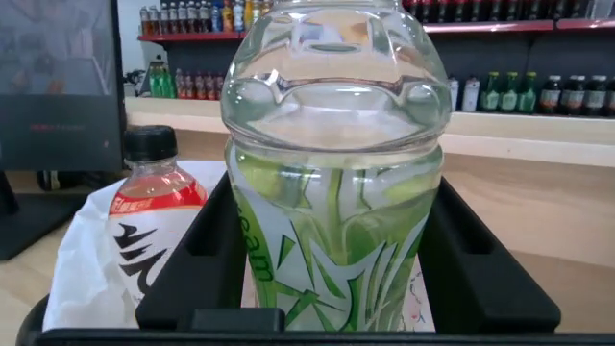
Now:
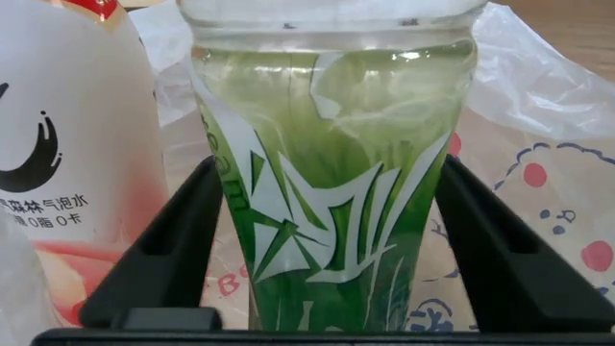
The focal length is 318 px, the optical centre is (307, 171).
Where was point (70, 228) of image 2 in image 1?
hidden
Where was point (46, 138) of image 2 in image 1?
hidden
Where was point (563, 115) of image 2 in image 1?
hidden
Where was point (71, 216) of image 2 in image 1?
hidden
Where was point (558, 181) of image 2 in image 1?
hidden
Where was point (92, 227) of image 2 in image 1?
hidden
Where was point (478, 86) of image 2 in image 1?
hidden
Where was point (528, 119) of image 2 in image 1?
hidden
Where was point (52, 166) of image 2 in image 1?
hidden
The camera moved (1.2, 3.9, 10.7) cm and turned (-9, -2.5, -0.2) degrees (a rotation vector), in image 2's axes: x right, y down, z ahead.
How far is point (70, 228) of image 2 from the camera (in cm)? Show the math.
Match in image 1: hidden, so can't triangulate
Depth ≈ 12.0 cm
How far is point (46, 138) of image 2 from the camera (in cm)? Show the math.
Match in image 1: hidden, so can't triangulate
Depth ≈ 10.2 cm
